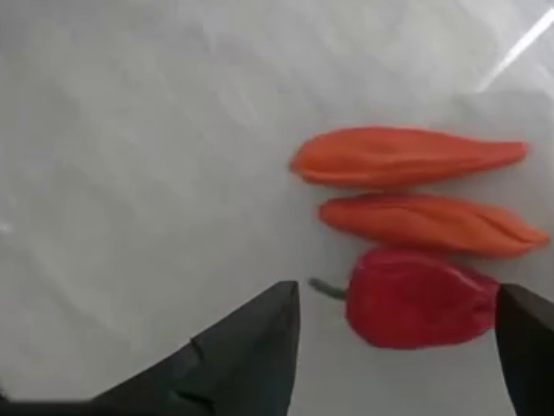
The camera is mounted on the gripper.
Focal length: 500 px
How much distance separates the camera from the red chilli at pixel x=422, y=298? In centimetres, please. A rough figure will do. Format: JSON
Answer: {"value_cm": 12}
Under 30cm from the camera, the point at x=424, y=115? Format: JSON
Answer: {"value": true}
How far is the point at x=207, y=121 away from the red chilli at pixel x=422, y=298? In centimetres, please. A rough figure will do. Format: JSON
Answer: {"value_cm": 8}
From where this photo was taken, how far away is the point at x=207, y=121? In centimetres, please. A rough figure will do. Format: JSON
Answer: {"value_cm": 16}
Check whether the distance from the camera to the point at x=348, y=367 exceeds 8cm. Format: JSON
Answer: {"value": true}
